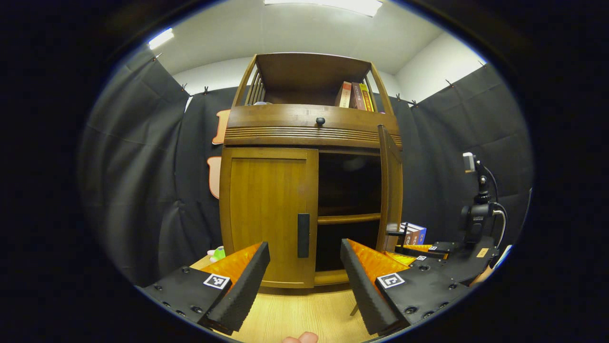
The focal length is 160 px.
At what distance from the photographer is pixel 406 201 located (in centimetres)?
93.9

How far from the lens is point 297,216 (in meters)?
0.403

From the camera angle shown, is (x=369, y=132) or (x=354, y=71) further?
(x=354, y=71)

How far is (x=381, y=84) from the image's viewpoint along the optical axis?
19.47 inches

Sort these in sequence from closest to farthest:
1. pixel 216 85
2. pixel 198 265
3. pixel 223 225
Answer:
pixel 223 225 → pixel 198 265 → pixel 216 85

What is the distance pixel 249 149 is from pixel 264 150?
0.045 m

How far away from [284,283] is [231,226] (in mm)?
282

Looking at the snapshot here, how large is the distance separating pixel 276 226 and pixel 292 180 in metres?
0.156

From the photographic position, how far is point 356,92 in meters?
0.607

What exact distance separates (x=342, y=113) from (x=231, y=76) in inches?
56.03

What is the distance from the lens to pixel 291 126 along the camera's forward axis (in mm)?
425

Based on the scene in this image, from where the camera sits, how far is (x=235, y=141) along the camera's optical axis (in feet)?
1.337

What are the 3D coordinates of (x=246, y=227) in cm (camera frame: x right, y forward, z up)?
(-16.3, 38.8, -17.6)

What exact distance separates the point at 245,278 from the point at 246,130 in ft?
1.414

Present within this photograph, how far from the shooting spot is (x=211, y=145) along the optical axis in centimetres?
91.1

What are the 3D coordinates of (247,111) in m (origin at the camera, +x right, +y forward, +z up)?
(-0.180, 0.432, 0.229)

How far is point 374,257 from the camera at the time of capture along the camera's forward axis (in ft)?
0.328

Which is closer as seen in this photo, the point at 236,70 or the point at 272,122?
the point at 272,122

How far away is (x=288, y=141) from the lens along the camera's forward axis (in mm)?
416

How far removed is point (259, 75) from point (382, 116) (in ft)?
2.274

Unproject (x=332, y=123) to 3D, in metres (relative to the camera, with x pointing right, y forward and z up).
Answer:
(0.088, 0.432, 0.173)

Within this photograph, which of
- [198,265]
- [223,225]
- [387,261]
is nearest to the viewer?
[387,261]
